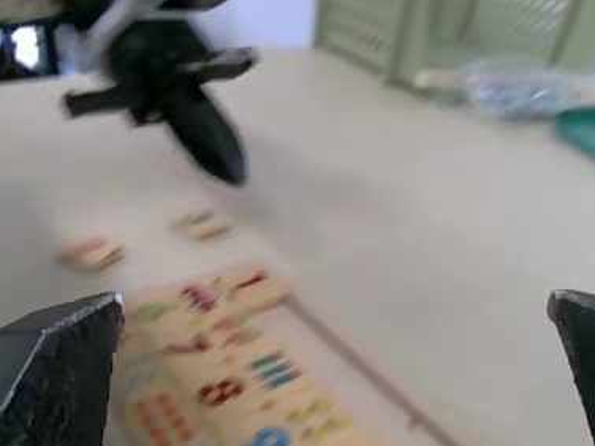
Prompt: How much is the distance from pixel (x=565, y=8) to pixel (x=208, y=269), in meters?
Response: 0.625

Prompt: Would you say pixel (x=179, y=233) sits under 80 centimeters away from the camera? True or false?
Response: True

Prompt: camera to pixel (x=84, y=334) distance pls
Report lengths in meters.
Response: 0.083

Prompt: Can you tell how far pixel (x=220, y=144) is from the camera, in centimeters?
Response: 34.8

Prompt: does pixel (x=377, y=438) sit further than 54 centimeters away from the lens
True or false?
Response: False

